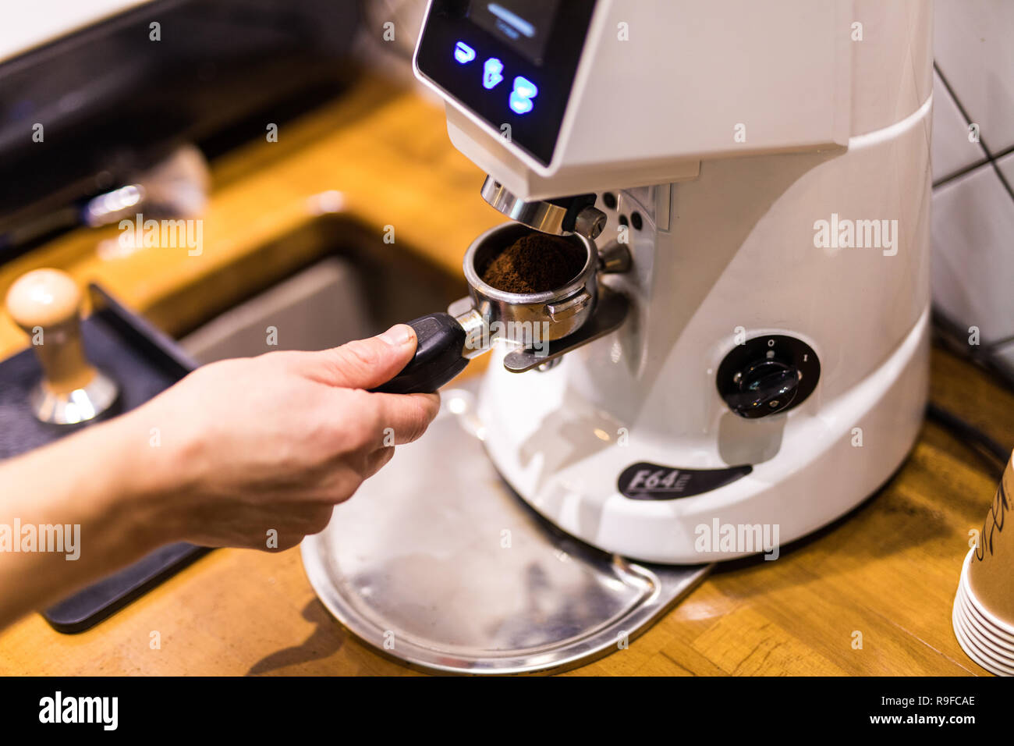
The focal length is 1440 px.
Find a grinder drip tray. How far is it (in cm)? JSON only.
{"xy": [476, 567], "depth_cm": 76.4}
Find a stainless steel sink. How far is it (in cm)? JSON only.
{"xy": [308, 294], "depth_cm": 109.7}
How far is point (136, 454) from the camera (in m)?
0.624
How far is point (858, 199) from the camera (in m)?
0.664
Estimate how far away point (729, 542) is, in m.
0.743
